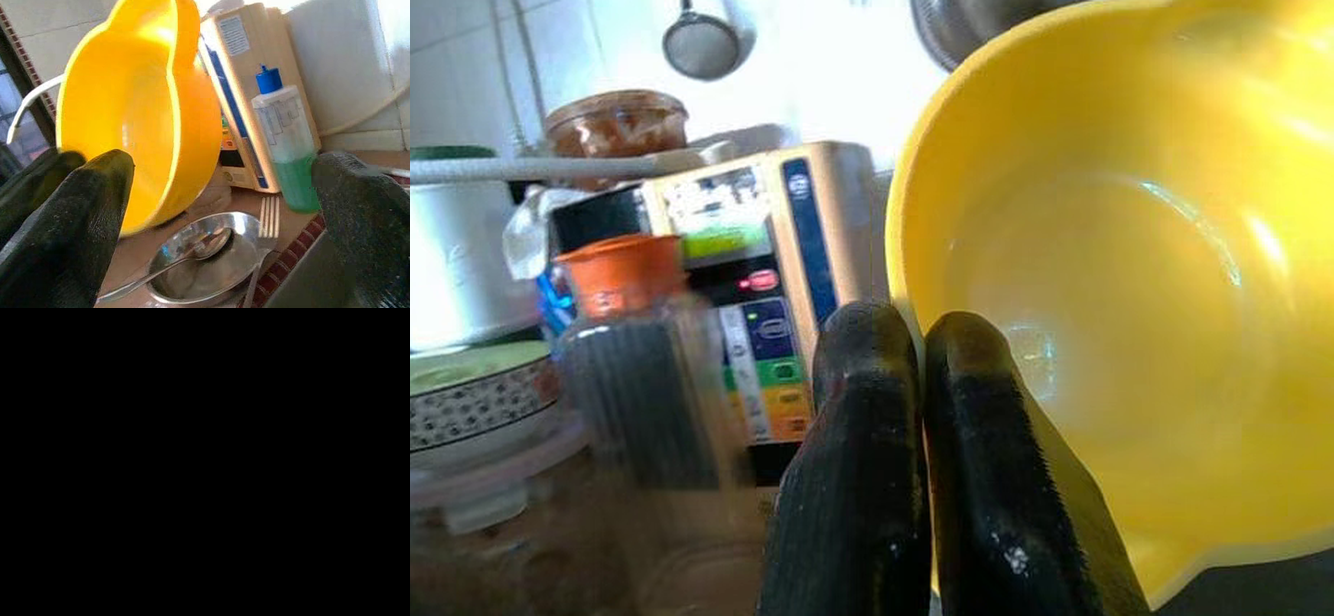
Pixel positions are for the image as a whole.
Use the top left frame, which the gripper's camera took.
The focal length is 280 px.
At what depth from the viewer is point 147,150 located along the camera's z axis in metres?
0.201

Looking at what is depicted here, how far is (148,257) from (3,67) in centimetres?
68.3

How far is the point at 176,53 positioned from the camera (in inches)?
4.81

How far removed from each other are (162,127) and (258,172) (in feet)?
0.864

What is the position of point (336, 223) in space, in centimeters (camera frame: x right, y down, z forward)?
(3.9, 2.1, 8.5)

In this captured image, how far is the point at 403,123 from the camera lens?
416 mm

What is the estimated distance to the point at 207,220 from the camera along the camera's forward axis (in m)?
0.419

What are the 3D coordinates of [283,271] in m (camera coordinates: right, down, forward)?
(0.088, 0.133, 0.321)

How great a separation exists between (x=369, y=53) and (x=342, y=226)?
16.41 inches

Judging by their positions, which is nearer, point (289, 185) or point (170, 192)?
point (170, 192)

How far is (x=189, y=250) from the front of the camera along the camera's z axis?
39.0 centimetres

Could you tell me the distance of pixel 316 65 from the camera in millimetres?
473

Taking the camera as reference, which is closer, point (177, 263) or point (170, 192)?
point (170, 192)

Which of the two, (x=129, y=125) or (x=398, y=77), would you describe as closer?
(x=129, y=125)

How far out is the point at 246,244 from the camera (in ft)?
1.207

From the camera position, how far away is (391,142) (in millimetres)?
440

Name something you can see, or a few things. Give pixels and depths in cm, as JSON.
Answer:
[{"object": "fork", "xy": [263, 244], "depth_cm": 31.2}, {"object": "spoon", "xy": [214, 245], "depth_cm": 38.6}, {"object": "green soap bottle", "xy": [283, 150], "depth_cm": 36.3}, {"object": "steel dish", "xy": [215, 273], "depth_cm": 35.7}]

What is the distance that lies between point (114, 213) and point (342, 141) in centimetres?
49.8
